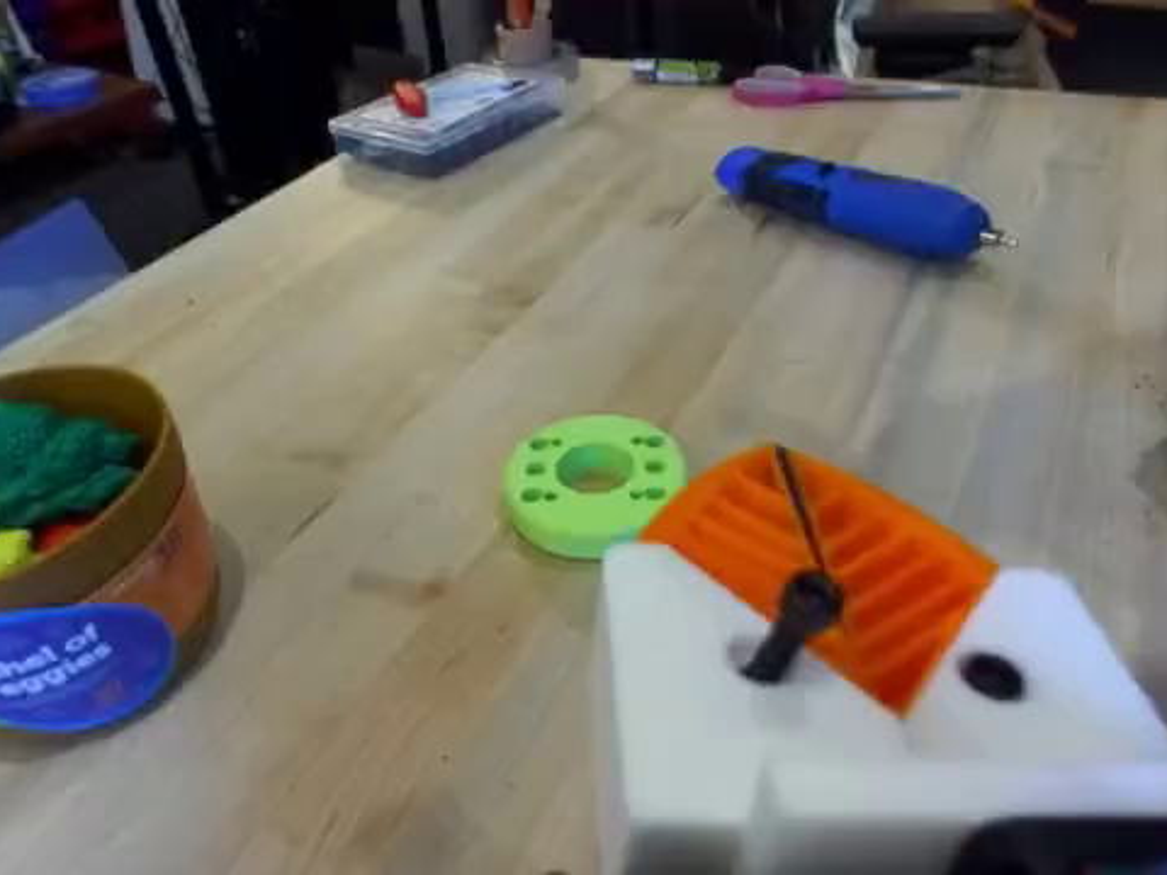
- Measure the width of the blue screwdriver from the image. [m]
- 0.045 m
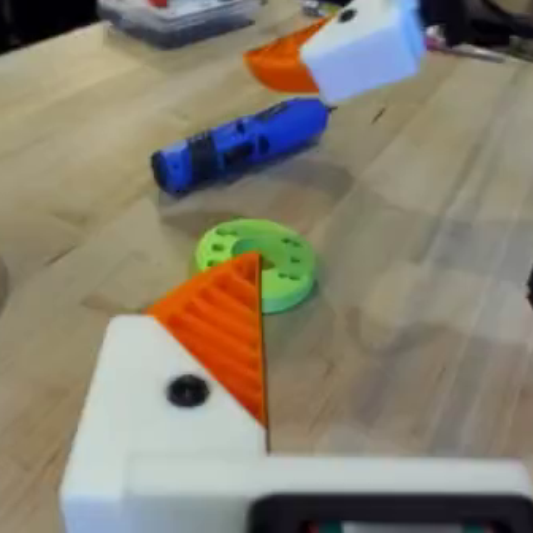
- Measure the width of the screwdriver from the image. [m]
- 0.046 m
